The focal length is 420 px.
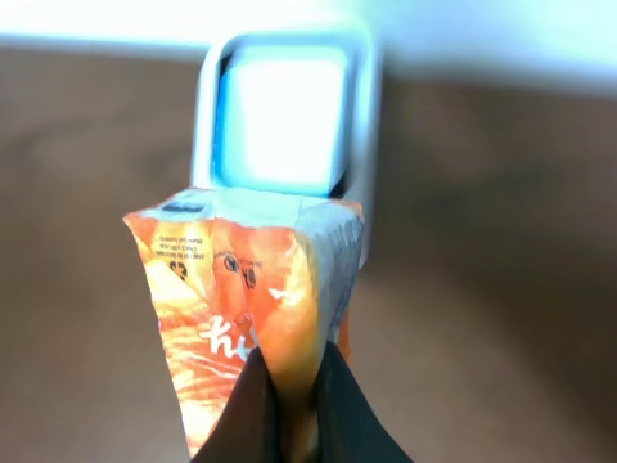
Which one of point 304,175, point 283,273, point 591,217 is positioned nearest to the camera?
point 283,273

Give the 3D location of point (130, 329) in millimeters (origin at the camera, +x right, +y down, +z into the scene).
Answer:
(-113, 63, 259)

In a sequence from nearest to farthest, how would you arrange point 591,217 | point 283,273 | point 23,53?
point 283,273 < point 591,217 < point 23,53

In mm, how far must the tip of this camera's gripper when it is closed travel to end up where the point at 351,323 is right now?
163

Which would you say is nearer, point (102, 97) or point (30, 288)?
point (30, 288)

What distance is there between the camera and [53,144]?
0.31 m

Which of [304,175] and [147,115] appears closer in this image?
[304,175]

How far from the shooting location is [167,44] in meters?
0.31

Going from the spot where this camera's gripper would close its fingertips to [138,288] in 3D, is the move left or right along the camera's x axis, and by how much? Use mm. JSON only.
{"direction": "left", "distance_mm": 106}

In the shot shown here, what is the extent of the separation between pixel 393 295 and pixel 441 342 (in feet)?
0.12

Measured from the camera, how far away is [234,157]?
21.2cm

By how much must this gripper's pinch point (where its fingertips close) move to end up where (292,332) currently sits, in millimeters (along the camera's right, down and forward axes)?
(2, -15, -16)

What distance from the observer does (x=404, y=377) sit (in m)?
0.24

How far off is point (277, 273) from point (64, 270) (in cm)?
25.4

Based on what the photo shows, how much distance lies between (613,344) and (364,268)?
144mm

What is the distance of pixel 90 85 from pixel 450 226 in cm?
29.3

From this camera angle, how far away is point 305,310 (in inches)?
3.08

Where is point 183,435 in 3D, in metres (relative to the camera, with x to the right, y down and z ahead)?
(-0.073, 0.118, 0.237)

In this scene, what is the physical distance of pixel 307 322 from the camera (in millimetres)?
79

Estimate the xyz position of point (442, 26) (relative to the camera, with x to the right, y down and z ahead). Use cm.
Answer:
(8.2, -12.6, 26.0)

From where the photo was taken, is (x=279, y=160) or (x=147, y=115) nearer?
(x=279, y=160)

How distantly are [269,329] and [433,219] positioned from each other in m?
0.21

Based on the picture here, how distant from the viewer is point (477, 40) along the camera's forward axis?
0.877 feet

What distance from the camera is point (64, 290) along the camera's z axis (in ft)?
0.88

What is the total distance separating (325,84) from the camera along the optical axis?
207 millimetres

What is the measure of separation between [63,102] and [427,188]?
0.29m

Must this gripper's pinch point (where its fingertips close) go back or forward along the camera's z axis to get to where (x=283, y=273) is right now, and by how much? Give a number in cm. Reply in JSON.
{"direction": "back", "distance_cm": 1.8}
